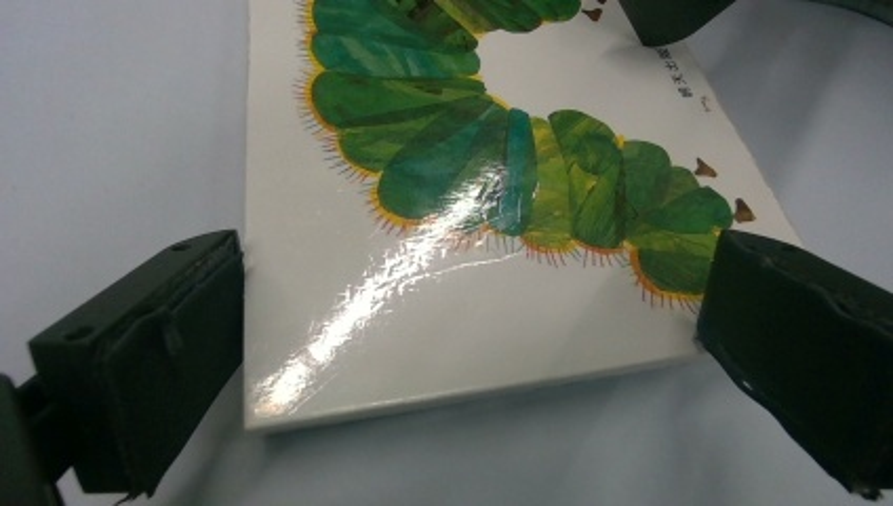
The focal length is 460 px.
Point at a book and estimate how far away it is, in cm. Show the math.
Pixel: (504, 173)
Edges: (247, 215), (782, 215)
Size in pixels = 782 − 247 = 535 px
Real size ≈ 12.2 cm
Distance = focal length × real size ÷ size in pixels = 460 × 12.2 ÷ 535 = 10.5 cm
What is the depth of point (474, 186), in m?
0.11
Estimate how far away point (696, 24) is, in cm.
12.4
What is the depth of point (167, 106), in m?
0.12
